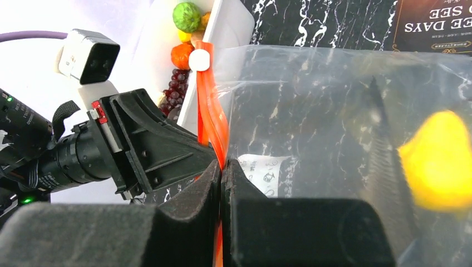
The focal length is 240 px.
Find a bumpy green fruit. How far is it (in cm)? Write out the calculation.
Pixel: (186, 15)
Edge pixels: (172, 17), (200, 17)
Size in the image = 200 - 172 = 28 px
Actual size ≈ 7.1 cm
Distance = focal length × actual size / size in the image = 240 × 7.1 / 28 = 60.9 cm
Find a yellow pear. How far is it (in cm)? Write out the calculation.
Pixel: (436, 152)
Edge pixels: (434, 113), (434, 211)
Size in the image = 211 - 113 = 98 px
Actual size ≈ 12.7 cm
Distance = focal length × actual size / size in the image = 240 × 12.7 / 98 = 31.1 cm
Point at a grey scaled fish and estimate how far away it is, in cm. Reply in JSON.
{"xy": [387, 194], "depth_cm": 33.2}
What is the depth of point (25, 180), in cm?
24.3
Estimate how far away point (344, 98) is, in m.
0.404
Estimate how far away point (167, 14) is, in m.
0.690
